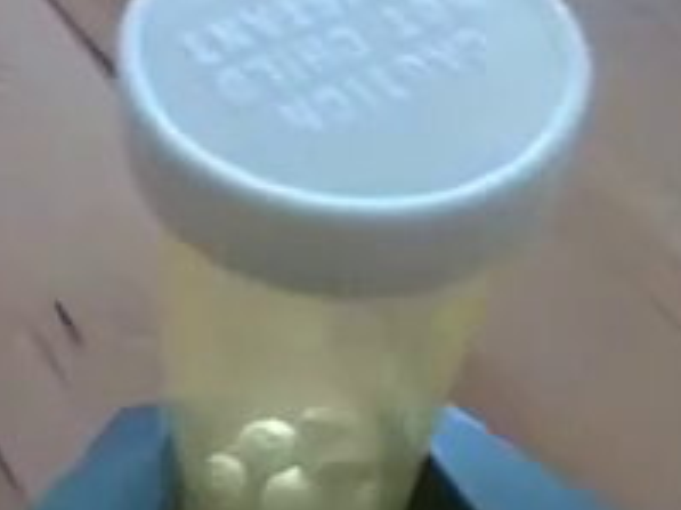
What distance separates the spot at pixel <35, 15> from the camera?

15.5 cm or so.

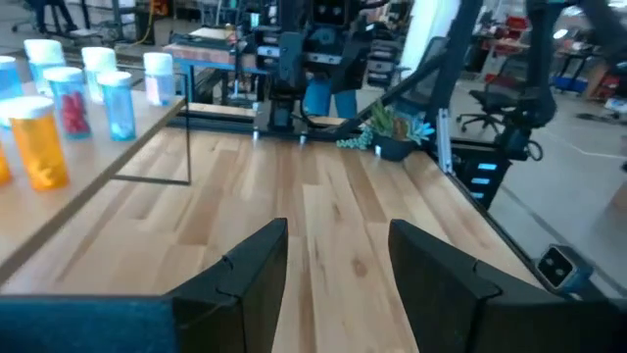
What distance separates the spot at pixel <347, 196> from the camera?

56.1 cm or so.

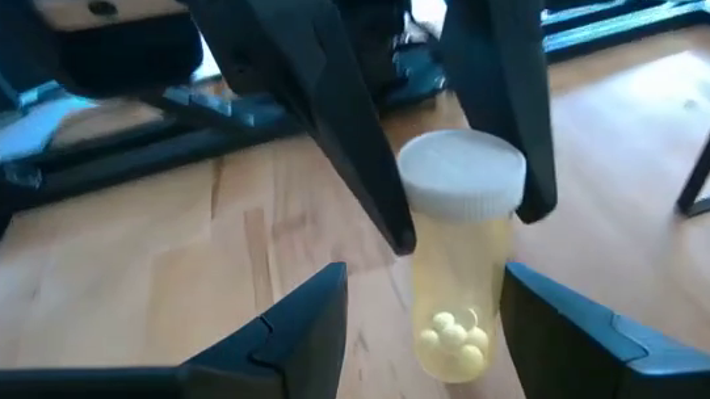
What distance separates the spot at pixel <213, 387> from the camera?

3.9 cm or so.

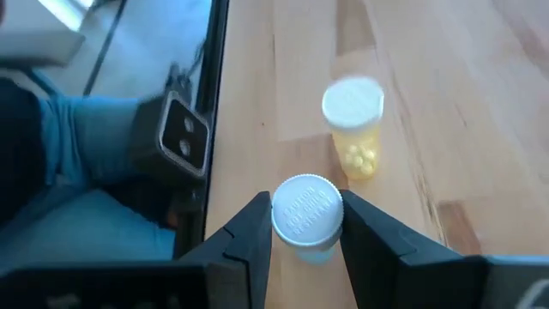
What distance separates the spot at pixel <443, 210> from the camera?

14.4 cm or so.

